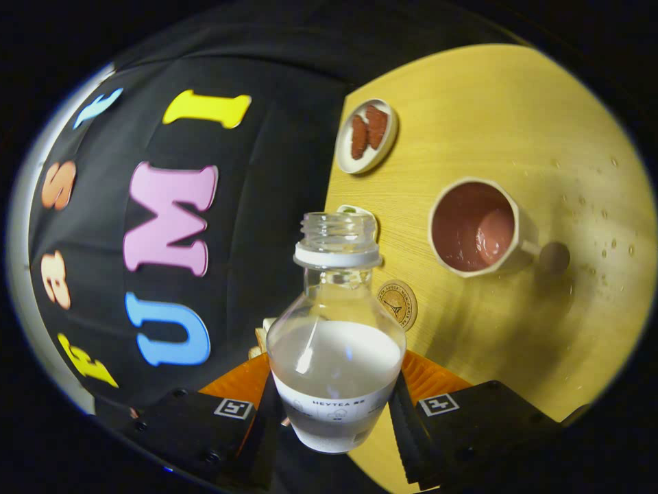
(1) If you measured from the camera, how much farther would the round cork coaster seen at (398, 302) be than the white cup seen at (475, 228) in centimetres?
Solution: Approximately 12.3 centimetres.
(2) Tell me the distance between the white cup seen at (475, 228) and the surface at (360, 116). Answer in centimetres.
Solution: Approximately 47.6 centimetres.
(3) The surface at (451, 119) and the surface at (360, 116): which is further from the camera?
Solution: The surface at (360, 116).
